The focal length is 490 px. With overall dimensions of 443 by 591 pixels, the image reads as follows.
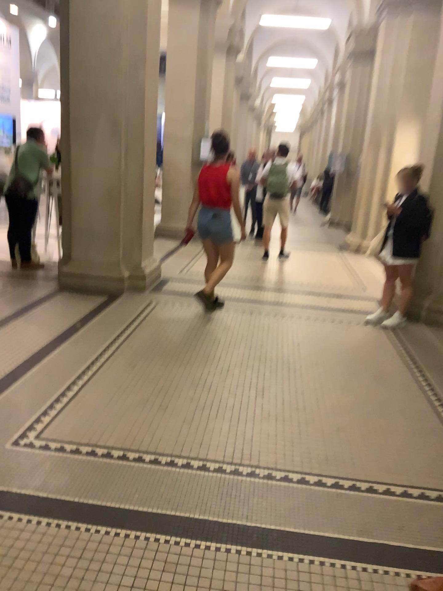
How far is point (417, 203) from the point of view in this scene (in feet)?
14.5

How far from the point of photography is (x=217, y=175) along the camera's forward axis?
4.52 metres

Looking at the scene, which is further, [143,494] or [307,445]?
[307,445]

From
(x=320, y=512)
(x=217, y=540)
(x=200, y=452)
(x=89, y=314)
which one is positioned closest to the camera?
(x=217, y=540)

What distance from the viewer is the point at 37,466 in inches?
90.7

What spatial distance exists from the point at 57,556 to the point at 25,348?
6.95ft

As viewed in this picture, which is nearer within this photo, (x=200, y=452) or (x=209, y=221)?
(x=200, y=452)

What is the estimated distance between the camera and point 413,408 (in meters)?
3.16

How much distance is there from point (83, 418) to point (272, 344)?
186cm

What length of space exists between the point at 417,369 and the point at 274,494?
197cm

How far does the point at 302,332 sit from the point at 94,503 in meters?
2.76

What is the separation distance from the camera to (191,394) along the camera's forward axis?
315 centimetres

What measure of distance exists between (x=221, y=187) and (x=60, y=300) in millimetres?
1910

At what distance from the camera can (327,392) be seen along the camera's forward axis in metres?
3.30

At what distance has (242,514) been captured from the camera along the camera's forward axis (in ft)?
7.00

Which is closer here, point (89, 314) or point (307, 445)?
point (307, 445)

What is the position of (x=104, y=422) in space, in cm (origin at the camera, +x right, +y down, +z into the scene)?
(-65, 74, 273)

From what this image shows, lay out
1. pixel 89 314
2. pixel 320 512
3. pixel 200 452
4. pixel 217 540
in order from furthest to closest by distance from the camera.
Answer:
pixel 89 314
pixel 200 452
pixel 320 512
pixel 217 540

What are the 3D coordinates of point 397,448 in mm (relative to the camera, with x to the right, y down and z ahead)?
(967, 871, 2707)

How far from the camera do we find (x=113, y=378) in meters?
3.29

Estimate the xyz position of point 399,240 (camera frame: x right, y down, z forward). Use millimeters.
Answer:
(1658, -454, 4582)

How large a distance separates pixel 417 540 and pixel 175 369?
1.92m

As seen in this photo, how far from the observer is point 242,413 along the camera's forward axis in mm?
2959
